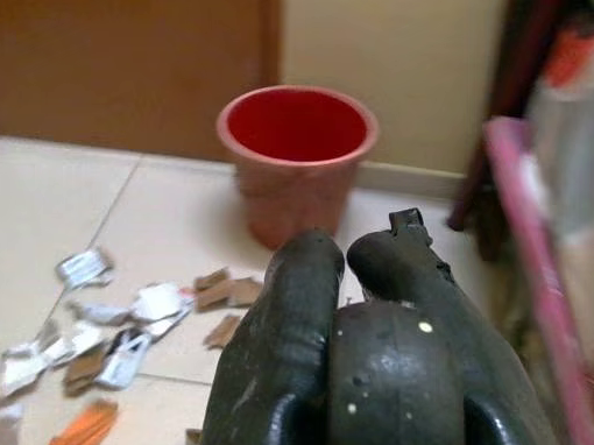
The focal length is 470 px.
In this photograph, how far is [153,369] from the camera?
2.860ft

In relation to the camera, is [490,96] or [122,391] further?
[490,96]

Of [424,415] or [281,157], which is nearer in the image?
[424,415]

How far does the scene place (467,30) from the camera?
0.911 m

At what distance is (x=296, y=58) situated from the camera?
1007mm

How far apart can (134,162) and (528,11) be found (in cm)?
94.8

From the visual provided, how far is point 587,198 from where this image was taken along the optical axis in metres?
0.597

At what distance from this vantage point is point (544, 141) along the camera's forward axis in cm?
74.9

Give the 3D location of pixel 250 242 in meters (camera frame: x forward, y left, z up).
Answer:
(1.075, 0.101, -0.045)

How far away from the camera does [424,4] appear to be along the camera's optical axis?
2.922 ft

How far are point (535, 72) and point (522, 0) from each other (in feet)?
0.417

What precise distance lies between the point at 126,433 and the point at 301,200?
1.637 feet

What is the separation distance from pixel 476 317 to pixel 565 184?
67.2 centimetres

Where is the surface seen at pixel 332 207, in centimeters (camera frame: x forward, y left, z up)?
(97.5, -7.4, 3.0)

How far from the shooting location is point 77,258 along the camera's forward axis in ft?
3.290

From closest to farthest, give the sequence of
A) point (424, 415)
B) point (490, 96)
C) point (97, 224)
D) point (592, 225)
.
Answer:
point (424, 415) < point (592, 225) < point (490, 96) < point (97, 224)

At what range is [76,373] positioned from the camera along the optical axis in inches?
33.31

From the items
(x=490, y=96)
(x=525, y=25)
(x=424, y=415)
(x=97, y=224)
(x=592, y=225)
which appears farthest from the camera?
(x=97, y=224)

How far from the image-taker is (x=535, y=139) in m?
0.788

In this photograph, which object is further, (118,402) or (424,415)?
(118,402)

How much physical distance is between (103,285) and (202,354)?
259mm

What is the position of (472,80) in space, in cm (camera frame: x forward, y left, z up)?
(97.7, -36.5, 29.5)

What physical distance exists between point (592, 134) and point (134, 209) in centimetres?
92.7
